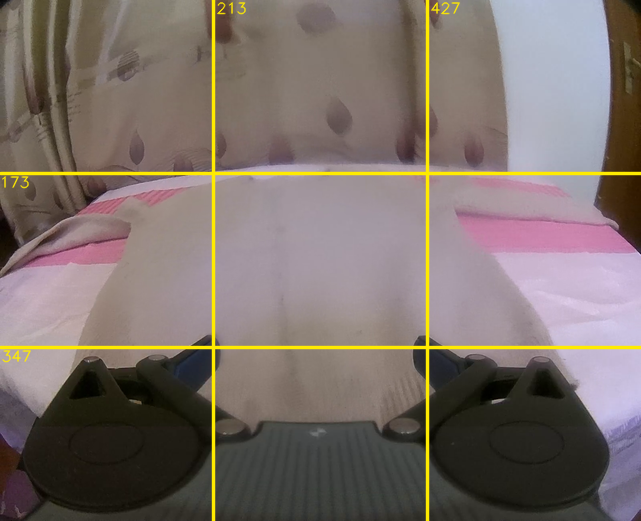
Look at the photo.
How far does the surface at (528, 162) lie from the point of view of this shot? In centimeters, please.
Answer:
around 60.5 cm
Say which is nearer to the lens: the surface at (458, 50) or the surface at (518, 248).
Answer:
the surface at (518, 248)
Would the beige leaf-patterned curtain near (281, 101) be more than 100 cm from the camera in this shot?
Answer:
no
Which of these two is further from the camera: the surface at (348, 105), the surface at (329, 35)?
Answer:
the surface at (348, 105)
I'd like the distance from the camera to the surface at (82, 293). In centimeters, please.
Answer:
around 33.4 cm
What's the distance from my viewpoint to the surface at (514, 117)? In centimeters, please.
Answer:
around 53.8 cm
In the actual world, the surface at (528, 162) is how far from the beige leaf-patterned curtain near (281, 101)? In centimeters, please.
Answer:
around 63.3 cm
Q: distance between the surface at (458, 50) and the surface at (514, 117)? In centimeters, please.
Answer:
around 22.1 cm
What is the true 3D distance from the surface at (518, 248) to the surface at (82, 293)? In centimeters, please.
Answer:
around 64.8 cm
